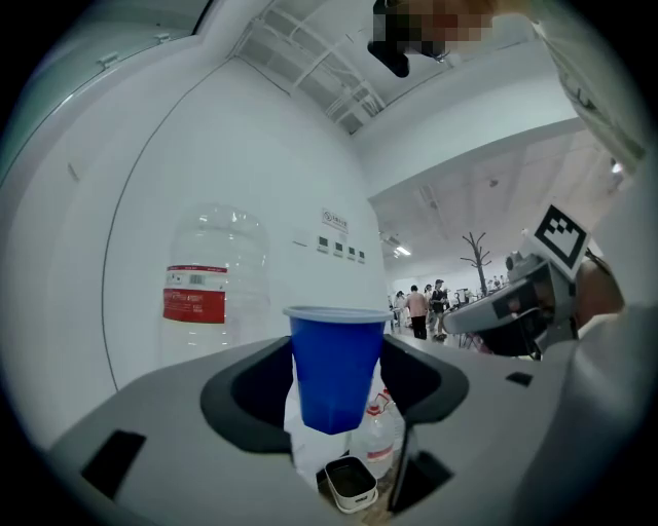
the cup at (333, 364) observed depth (metres) = 0.07
which farther the point at (441, 204) or the point at (391, 160) = point at (441, 204)
sensor-to-point at (439, 224) distance (metres) = 3.95
the point at (365, 163) behind the point at (323, 275) (depth) (metres) = 0.78
farther item, the point at (313, 157) vs the point at (345, 120) = point at (345, 120)
direct distance the point at (441, 204)–the cup at (333, 364) (metres) = 4.44
estimated 3D distance, the point at (439, 224) to the point at (313, 157) (metres) = 4.47
